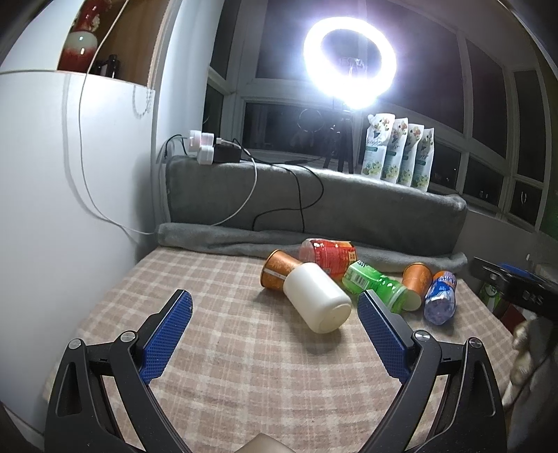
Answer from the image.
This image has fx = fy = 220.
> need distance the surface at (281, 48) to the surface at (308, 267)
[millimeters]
1238
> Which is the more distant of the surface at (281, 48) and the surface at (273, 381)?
surface at (281, 48)
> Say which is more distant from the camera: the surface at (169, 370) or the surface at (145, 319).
surface at (145, 319)
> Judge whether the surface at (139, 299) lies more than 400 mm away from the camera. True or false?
false
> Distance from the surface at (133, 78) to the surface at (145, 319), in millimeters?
517
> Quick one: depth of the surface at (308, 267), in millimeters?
321
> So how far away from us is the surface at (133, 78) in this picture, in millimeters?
324
